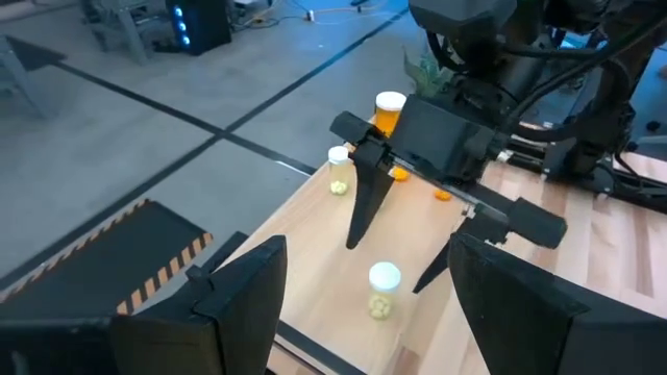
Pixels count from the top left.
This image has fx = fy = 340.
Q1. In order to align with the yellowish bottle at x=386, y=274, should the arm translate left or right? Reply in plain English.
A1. Hmm, right.

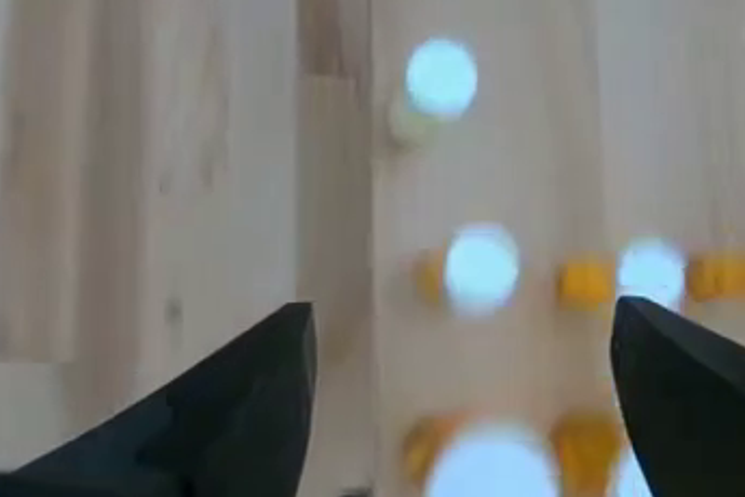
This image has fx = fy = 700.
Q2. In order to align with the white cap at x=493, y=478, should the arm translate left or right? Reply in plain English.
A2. Hmm, right.

